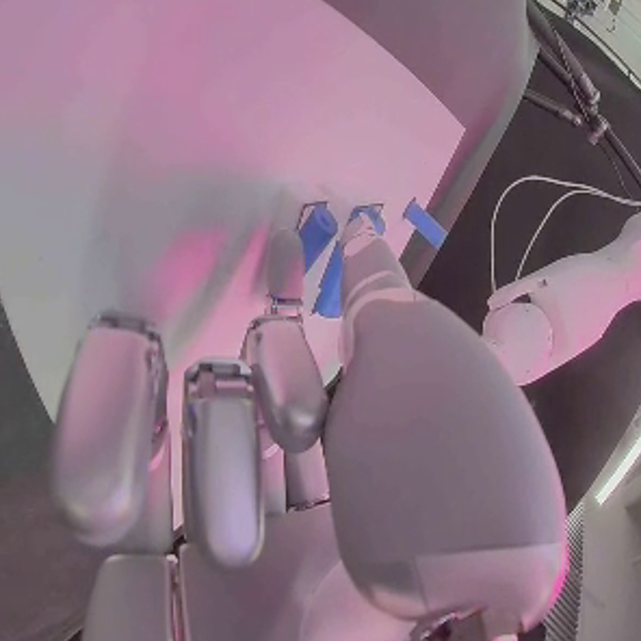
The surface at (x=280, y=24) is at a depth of 7 cm.
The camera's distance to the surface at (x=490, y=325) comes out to 34 cm.
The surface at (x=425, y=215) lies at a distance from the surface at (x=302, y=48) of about 19 cm.
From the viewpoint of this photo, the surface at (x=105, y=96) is 5 cm away.
